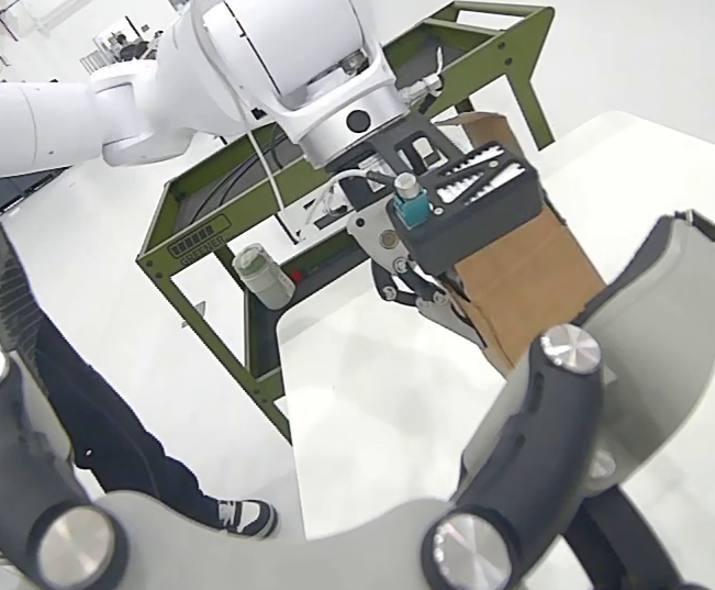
How far from the camera would you say point (x=297, y=332) is?
Options: 32 inches | 7 inches | 15 inches | 68 inches
Answer: 32 inches
In terms of distance from the camera, does point (x=445, y=467) exceed point (x=554, y=76)?
Options: Yes | No
Answer: No
Give me the direct distance from point (x=345, y=483) to point (x=231, y=427).
Options: 47 inches | 33 inches
Answer: 47 inches
distance from camera to point (x=345, y=483)?
Options: 23 inches | 14 inches | 8 inches | 39 inches
Answer: 23 inches
